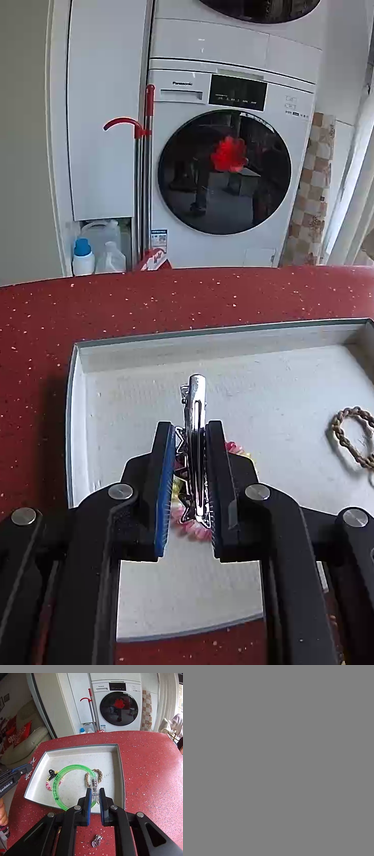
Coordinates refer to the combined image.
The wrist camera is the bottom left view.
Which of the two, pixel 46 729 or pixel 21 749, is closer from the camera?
pixel 21 749

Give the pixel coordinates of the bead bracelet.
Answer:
[47,785]

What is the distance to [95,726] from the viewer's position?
1126 millimetres

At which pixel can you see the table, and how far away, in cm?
(153, 778), 20.3 cm

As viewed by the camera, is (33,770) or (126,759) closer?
(126,759)

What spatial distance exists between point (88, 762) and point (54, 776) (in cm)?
12.5

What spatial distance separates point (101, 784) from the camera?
224mm

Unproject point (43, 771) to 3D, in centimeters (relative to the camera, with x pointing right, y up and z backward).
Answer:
(-19.3, -2.5, -30.6)

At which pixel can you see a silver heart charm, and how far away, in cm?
(96, 841), 13.1 cm

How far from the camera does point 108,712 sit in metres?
0.972

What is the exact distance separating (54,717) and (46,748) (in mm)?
637

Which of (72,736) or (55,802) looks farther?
(72,736)

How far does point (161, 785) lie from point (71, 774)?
275 mm

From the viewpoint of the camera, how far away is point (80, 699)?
0.890 metres

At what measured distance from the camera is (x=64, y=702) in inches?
26.75

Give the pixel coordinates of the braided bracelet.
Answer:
(99, 773)

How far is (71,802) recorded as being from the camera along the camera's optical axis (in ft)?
0.679

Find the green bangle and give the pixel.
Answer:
(57, 784)

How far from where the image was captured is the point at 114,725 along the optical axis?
109.7cm

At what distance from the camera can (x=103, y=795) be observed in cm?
9.3

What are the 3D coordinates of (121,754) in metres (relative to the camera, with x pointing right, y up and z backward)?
(0.104, 0.034, -0.285)

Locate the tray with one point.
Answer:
[119, 771]

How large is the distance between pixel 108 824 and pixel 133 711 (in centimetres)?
122.5
